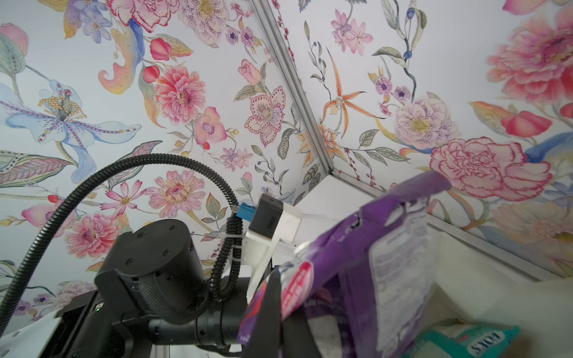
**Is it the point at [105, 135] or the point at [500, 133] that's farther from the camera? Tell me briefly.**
It would be the point at [105, 135].

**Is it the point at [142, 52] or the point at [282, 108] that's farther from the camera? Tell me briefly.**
It would be the point at [282, 108].

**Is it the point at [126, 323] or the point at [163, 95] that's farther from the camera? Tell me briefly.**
It would be the point at [163, 95].

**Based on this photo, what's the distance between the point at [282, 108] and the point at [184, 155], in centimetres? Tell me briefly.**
Roughly 33.0 cm.

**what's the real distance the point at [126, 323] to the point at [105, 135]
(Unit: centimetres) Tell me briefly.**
I'd say 45.4 cm.

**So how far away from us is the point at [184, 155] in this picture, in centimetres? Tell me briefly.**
56.3 cm or so.

